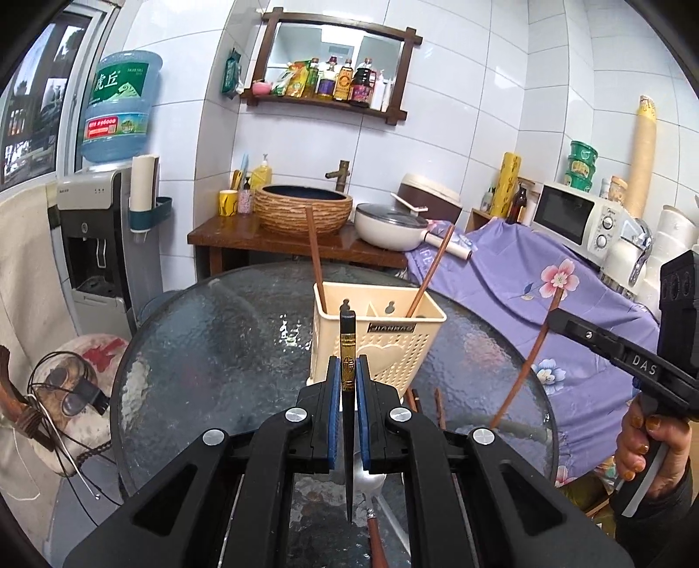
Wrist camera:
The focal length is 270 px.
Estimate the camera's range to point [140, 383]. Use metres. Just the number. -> 0.283
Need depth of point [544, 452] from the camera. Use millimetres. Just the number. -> 286
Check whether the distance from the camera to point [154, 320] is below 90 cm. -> Yes.
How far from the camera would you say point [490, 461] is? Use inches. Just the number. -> 2.1
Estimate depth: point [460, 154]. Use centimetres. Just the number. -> 119.1
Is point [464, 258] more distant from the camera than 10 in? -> Yes.
